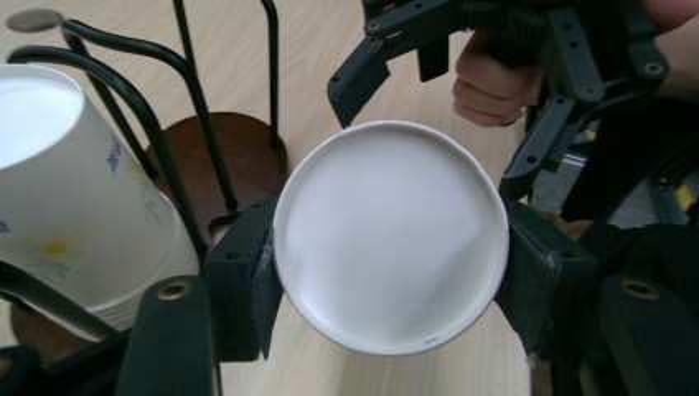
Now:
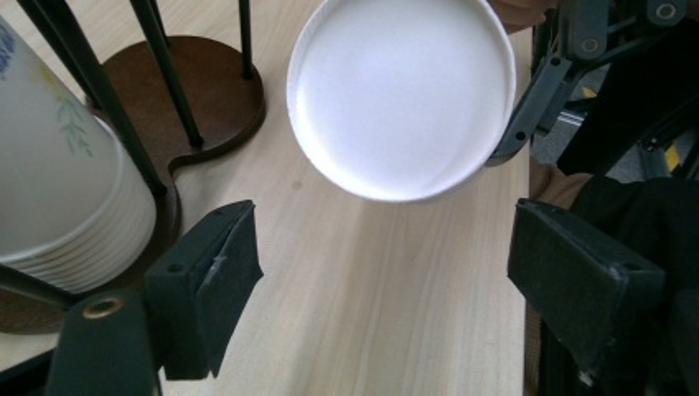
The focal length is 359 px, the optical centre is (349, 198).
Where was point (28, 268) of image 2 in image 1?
[106, 316]
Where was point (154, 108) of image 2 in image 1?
[196, 175]
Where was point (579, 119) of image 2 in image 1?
[582, 160]
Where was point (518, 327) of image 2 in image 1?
[524, 369]
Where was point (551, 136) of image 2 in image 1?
[558, 178]
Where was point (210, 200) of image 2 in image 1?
hidden
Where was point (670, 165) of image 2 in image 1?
[683, 204]
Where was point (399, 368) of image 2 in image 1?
out of view
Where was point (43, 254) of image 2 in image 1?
[118, 306]
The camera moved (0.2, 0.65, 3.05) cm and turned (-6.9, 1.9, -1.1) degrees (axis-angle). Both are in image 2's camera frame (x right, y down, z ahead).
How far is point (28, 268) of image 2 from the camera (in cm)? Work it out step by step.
Same point in image 1: (106, 316)
Lens distortion: small
Without the rotation = (106, 316) rotated by (6.9, -1.9, 1.1) degrees = (94, 267)
Disparity in x = 94 - 28 = 66 px
Pixels from centre = 94 - 349 = -255 px
Depth = (focal length * move right - pixels from centre * move ahead) / disparity = (359 * 0.2 - (-255) * 3.05) / 66 = (71.8 - (-777.75)) / 66 = 849.55 / 66 = 12.9 cm
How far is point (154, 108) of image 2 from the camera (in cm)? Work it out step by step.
Same point in image 1: (196, 175)
Lens distortion: small
Without the rotation = (196, 175) rotated by (6.9, -1.9, 1.1) degrees = (180, 127)
Disparity in x = 180 - 154 = 26 px
Pixels from centre = 180 - 349 = -169 px
Depth = (focal length * move right - pixels from centre * move ahead) / disparity = (359 * 0.2 - (-169) * 3.05) / 26 = (71.8 - (-515.45)) / 26 = 587.25 / 26 = 22.6 cm
